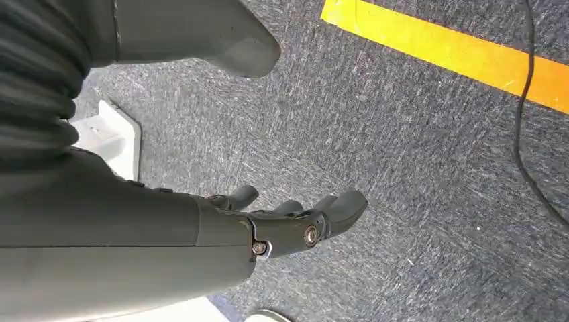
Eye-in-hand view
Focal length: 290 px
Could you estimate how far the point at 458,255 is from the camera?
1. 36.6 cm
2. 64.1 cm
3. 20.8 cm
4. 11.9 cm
2.
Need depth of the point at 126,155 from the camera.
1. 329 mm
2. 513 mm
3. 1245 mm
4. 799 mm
3.
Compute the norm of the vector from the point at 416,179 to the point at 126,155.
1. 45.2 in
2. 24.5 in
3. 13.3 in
1.
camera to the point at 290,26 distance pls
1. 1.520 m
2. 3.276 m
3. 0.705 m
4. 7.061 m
3.
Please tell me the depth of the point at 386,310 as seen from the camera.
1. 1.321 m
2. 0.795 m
2.
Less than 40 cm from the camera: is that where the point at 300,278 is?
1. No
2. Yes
1.
